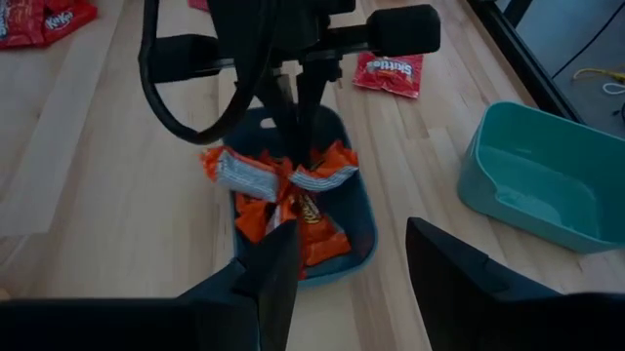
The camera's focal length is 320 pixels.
Suppose the fingertips of the gripper sit at the origin. Along the camera axes, x right, y down, z forward, where is the red packet, in millimeters?

82, -146, 276

